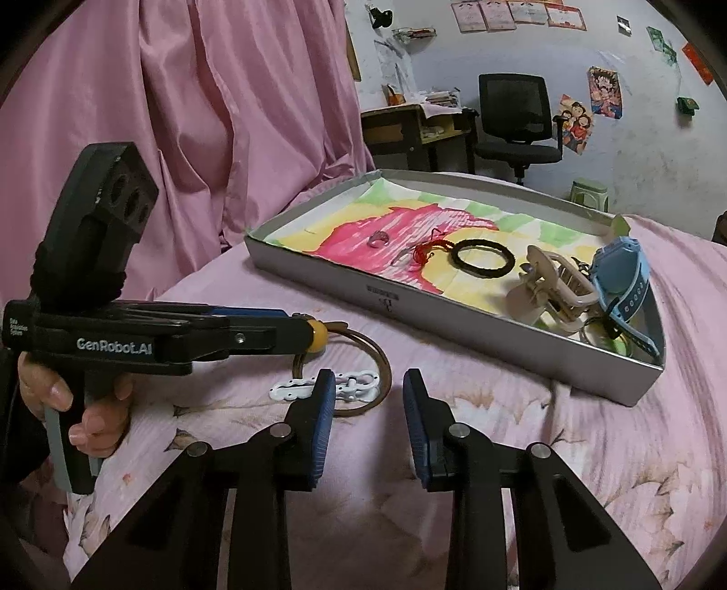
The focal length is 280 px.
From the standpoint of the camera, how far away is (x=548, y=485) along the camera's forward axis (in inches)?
1.98

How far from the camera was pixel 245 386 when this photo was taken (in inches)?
5.46

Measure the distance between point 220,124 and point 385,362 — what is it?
59.4 centimetres

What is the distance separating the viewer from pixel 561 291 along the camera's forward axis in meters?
0.140

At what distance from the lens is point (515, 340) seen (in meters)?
0.131

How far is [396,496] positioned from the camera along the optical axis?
0.096m

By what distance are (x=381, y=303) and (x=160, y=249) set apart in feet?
1.602

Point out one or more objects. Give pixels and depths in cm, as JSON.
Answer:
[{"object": "tray", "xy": [454, 312], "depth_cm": 14.6}]

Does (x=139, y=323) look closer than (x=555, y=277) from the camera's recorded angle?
Yes

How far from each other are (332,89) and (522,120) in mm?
1251

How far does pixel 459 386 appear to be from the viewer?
136 mm

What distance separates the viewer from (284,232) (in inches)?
11.46

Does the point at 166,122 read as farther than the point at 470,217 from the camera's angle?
Yes

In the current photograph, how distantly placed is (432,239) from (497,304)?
10.8cm

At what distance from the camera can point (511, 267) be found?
0.687ft

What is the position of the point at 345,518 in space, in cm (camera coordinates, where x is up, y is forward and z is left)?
(-8.5, 8.8, 0.8)

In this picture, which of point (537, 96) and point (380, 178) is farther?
point (537, 96)

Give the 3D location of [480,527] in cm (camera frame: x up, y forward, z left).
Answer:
(-4.8, 4.3, -2.5)
